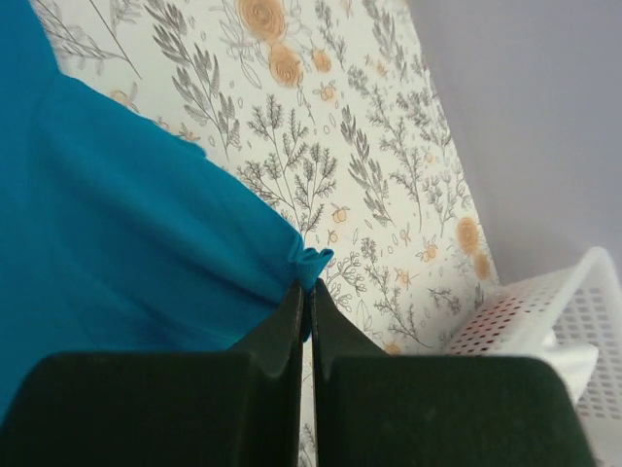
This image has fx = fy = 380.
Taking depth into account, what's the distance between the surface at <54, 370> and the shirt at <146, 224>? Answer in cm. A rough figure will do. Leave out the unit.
18

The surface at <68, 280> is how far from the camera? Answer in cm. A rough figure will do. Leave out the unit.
20

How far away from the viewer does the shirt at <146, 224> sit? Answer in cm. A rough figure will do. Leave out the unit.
20

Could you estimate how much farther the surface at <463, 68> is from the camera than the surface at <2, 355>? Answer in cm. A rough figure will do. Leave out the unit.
21

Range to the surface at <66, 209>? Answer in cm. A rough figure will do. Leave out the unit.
20

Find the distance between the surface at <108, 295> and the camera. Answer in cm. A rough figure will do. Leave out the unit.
20

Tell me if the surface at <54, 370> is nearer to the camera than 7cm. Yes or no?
yes

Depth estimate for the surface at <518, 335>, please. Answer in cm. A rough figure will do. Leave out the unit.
28

